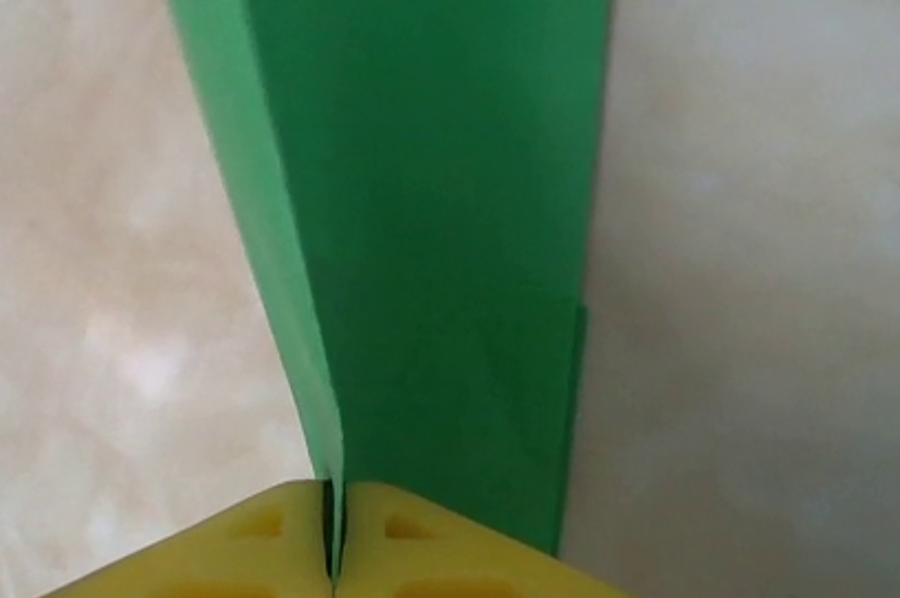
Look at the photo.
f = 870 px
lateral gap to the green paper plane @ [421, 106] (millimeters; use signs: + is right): +11
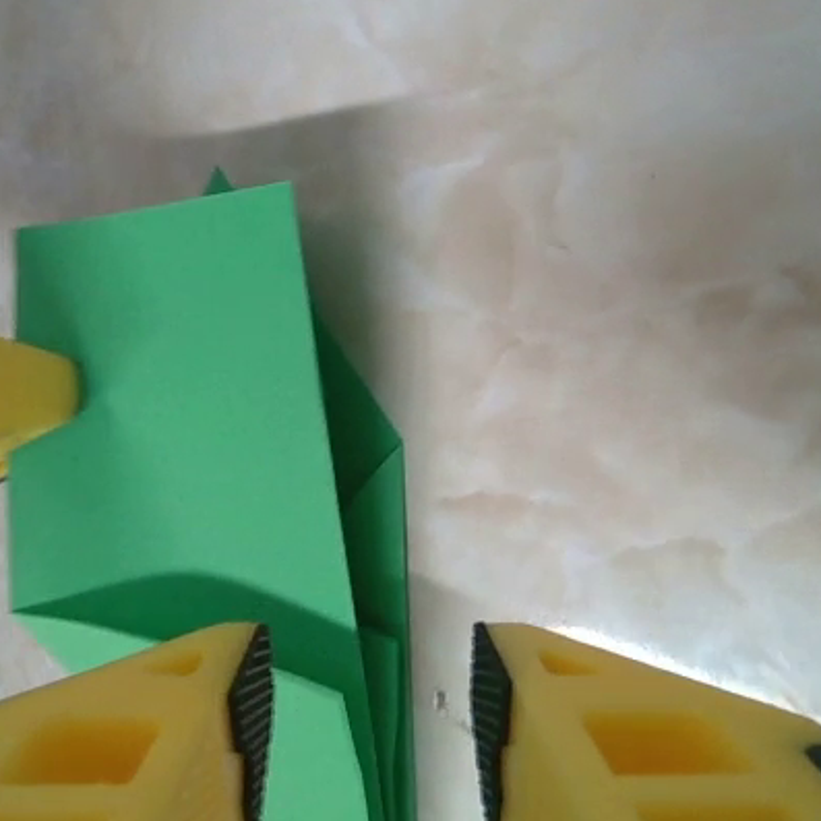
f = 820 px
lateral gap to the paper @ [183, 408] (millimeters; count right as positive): -42
